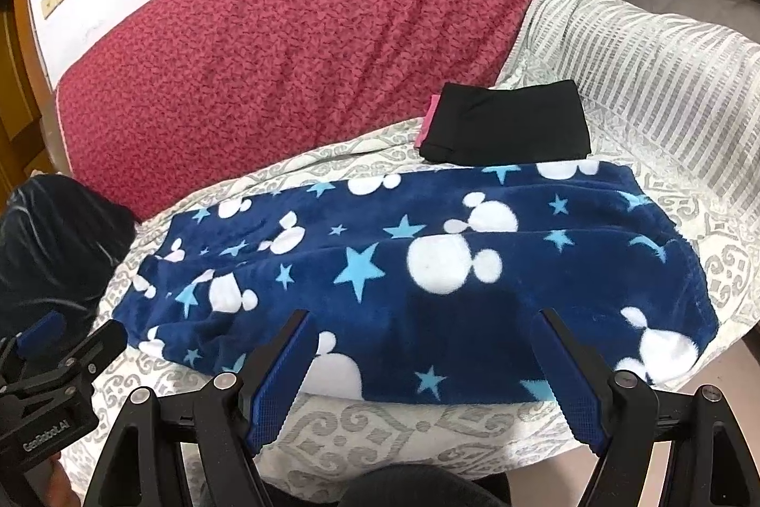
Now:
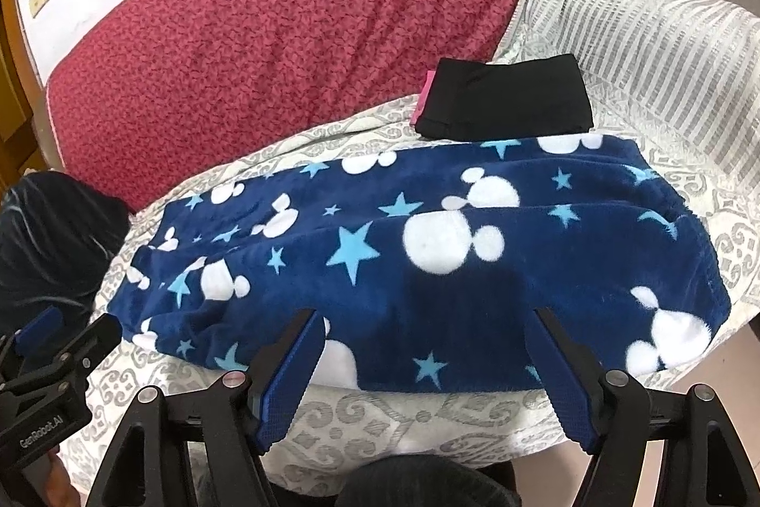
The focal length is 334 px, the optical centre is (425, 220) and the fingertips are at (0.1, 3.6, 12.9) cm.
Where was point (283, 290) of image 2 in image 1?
[291, 305]
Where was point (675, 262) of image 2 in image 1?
[664, 284]
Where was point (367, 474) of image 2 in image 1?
[368, 481]
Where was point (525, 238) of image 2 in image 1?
[522, 261]
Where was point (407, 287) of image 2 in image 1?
[409, 306]
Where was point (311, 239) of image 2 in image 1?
[319, 257]
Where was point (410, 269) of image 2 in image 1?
[413, 288]
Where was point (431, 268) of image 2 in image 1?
[433, 288]
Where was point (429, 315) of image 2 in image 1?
[429, 332]
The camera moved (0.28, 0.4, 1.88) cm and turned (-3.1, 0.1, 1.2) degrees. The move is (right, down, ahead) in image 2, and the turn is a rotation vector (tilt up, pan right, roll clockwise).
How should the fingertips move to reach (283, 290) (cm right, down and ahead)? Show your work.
Match in image 1: (291, 305)
Lens distortion: small
Corrected for the turn = (291, 305) rotated by (3.1, -0.1, -1.2) degrees = (294, 289)
Shift in x = 294 - 283 = 11 px
Pixels from centre = 294 - 425 = -131 px
Depth = (focal length · move right - pixels from centre · move ahead) / shift = (334 · 0.28 - (-131) · 1.88) / 11 = (93.52 - (-246.28)) / 11 = 339.8 / 11 = 30.9 cm
Right of the camera ≈ -14.2 cm
Down from the camera ≈ 7.0 cm
Offset = (right, down, depth) - fingertips = (-14.2, 7.0, 30.9) - (0.1, 3.6, 12.9) = (-14.3, 3.4, 18.0) cm
Between the fingers? no
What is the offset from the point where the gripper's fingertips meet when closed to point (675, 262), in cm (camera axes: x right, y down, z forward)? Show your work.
Match in image 1: (664, 284)
Lens distortion: too large to triangulate
Depth by eye ≈ 22.7 cm
Right of the camera ≈ 21.6 cm
Down from the camera ≈ 3.6 cm
Offset = (right, down, depth) - fingertips = (21.6, 3.6, 22.7) - (0.1, 3.6, 12.9) = (21.5, 0.0, 9.8) cm
Between the fingers? no
